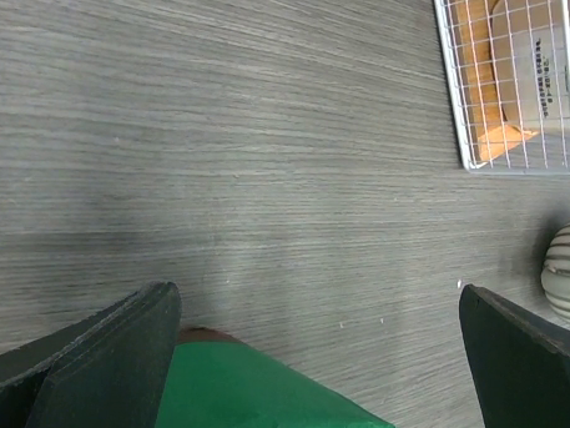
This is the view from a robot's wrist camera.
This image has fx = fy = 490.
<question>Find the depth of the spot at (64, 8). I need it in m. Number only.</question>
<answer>0.198</answer>
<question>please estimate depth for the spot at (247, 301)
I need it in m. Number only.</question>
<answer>0.252</answer>
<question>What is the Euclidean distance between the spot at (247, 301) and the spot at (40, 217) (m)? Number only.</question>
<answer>0.102</answer>
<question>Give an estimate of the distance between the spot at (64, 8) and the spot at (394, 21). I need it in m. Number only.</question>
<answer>0.183</answer>
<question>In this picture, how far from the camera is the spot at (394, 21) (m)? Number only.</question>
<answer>0.294</answer>
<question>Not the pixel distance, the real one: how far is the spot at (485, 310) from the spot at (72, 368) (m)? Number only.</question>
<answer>0.098</answer>
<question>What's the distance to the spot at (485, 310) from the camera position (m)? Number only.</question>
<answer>0.126</answer>
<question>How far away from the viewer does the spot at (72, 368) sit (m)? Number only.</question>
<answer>0.085</answer>
